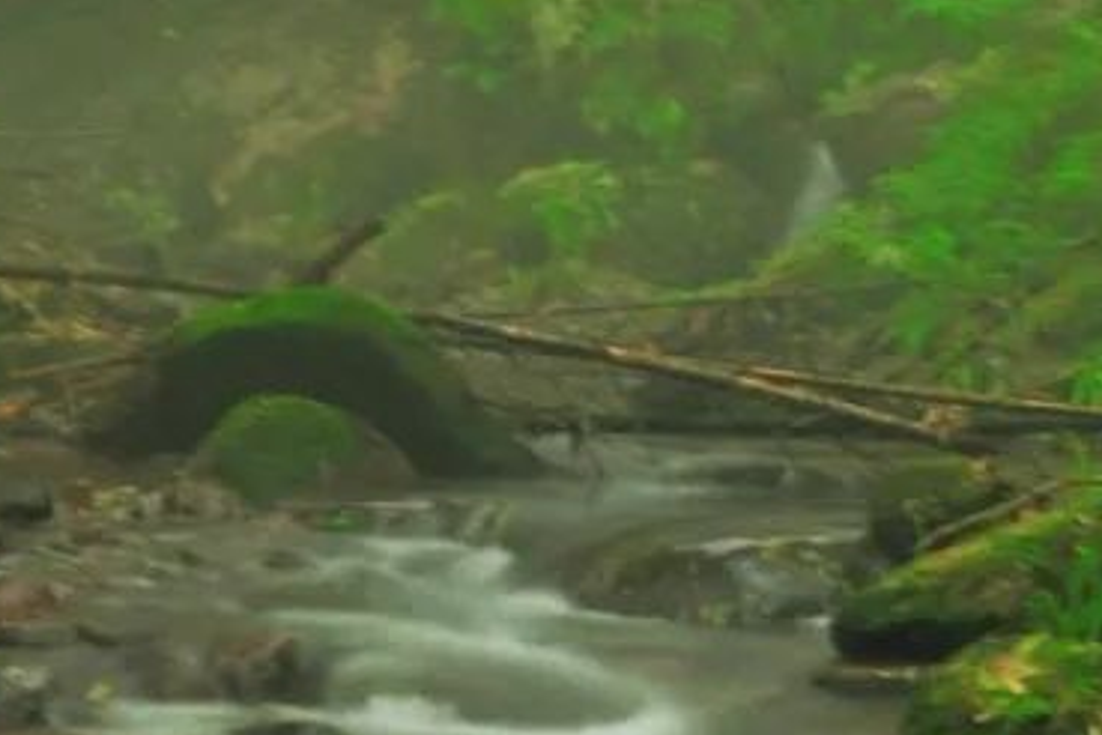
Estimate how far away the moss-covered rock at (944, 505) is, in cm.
781.6
